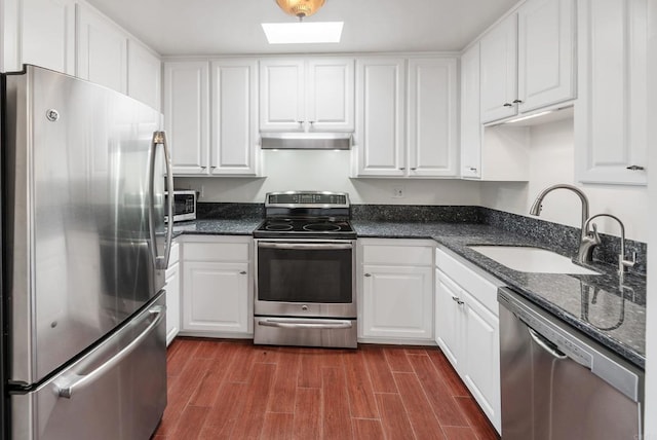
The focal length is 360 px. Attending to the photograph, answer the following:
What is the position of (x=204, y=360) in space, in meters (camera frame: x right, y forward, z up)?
(-0.87, 2.51, -0.99)

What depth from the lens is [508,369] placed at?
1.49 m

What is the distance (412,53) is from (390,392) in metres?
2.54

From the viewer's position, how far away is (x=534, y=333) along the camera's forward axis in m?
1.28

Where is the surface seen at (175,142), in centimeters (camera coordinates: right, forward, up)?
(-131, 304, 66)

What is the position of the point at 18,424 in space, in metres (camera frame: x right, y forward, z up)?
(-0.92, 1.06, -0.60)

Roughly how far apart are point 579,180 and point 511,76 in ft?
3.04

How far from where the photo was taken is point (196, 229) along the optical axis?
272cm

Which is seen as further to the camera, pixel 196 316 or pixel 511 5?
pixel 196 316

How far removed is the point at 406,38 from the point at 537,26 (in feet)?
3.25

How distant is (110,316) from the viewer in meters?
1.35

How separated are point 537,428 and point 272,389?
56.8 inches

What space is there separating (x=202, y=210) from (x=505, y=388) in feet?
9.26

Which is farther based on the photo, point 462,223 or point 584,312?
point 462,223

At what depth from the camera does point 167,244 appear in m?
1.71

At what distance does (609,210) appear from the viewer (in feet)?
5.99

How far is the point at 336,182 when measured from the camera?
333 cm

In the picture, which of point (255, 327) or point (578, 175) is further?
point (255, 327)

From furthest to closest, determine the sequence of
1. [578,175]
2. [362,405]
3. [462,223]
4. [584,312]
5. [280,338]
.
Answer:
[462,223]
[280,338]
[362,405]
[578,175]
[584,312]

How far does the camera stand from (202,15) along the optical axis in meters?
2.32

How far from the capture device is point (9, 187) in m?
1.02

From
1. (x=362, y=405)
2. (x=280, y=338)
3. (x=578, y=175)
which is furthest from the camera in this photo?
(x=280, y=338)

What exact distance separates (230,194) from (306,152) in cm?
83
